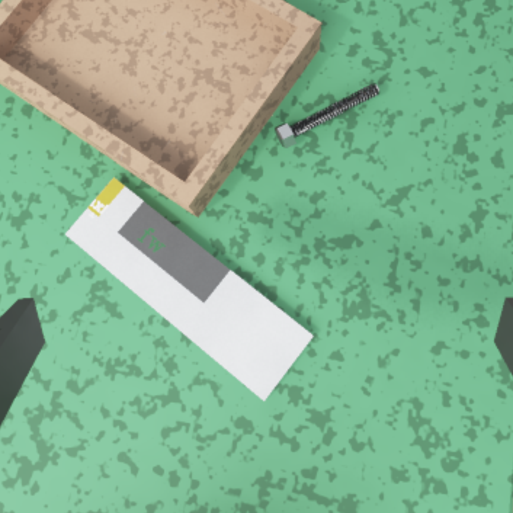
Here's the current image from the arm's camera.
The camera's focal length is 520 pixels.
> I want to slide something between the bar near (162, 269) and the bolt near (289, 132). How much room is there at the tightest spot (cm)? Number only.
4.5
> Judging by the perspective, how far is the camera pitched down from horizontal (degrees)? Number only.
81
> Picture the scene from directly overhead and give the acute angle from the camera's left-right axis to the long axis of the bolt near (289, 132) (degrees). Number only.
27
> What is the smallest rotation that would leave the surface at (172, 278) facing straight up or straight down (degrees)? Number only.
0
